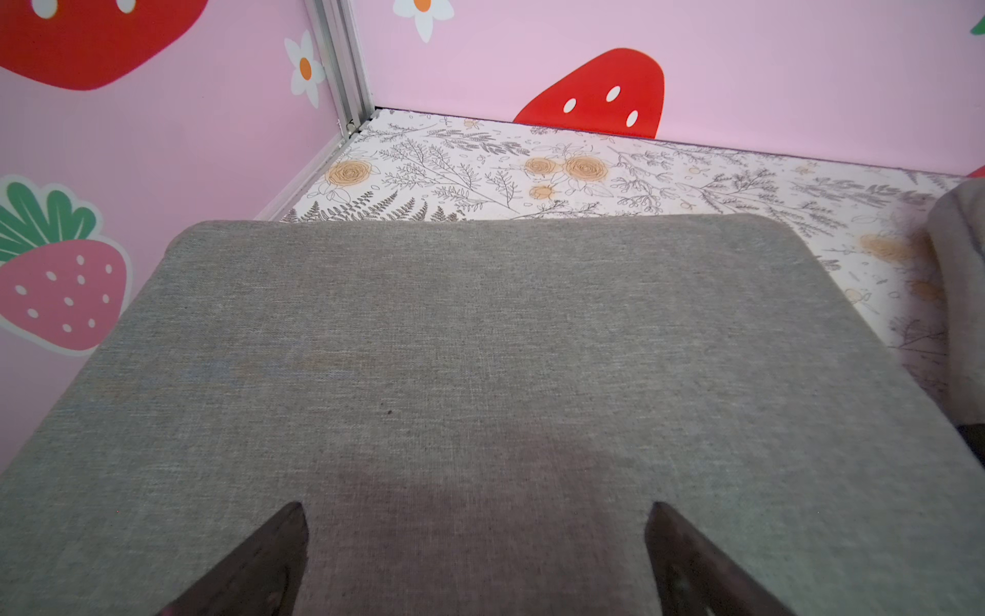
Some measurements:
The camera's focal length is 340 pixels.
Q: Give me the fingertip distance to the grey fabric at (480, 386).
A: roughly 0.056 m
